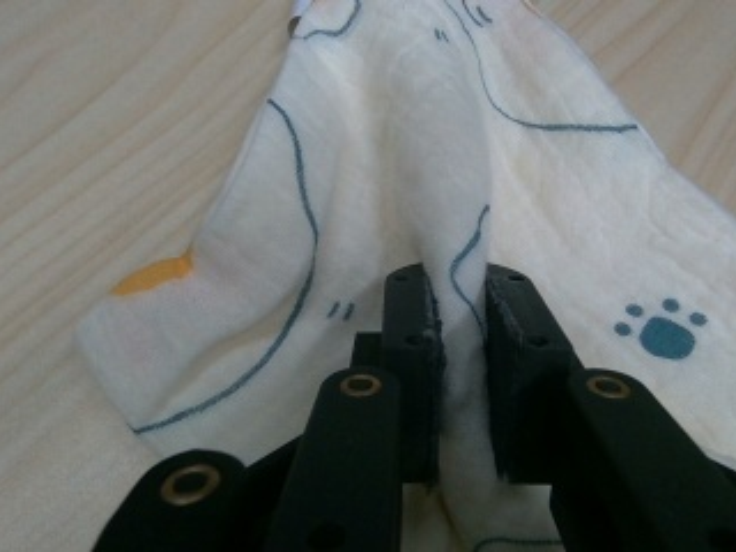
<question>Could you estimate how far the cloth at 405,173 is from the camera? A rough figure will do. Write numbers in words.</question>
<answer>Eleven centimetres.</answer>
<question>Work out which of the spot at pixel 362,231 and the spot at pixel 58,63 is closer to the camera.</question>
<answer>The spot at pixel 362,231.</answer>
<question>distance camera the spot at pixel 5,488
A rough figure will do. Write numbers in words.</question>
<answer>Eleven centimetres.</answer>
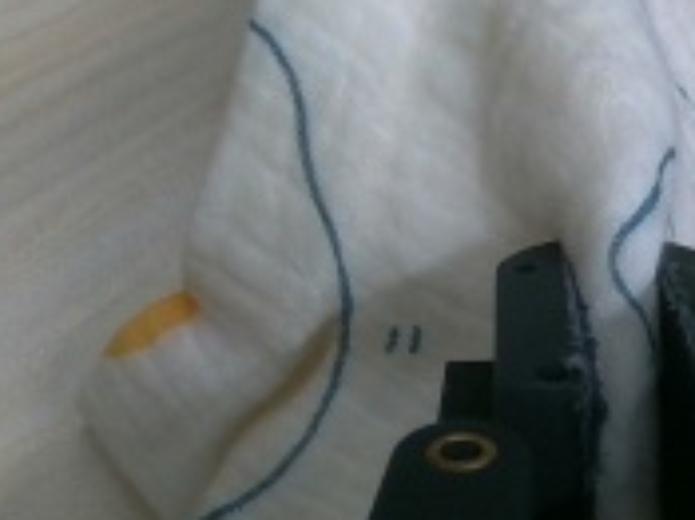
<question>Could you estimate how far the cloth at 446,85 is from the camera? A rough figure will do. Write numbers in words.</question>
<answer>Ten centimetres.</answer>
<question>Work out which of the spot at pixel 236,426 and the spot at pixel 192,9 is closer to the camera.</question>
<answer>The spot at pixel 236,426.</answer>
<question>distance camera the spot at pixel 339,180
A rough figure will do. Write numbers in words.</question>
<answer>Eleven centimetres.</answer>
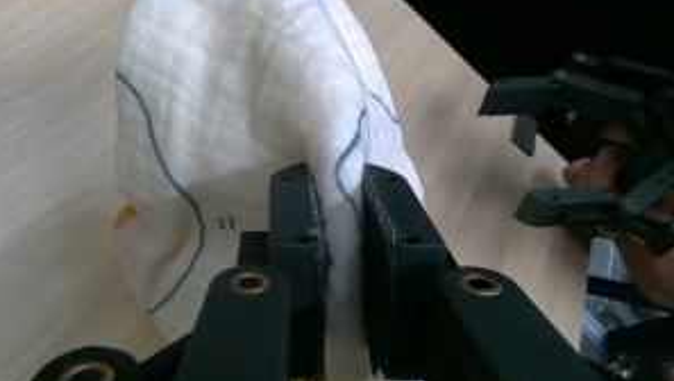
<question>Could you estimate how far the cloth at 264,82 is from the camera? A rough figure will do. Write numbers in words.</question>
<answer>Ten centimetres.</answer>
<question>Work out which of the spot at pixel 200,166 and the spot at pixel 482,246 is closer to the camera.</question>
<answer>The spot at pixel 200,166.</answer>
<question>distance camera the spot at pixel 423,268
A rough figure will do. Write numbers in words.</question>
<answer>Eight centimetres.</answer>
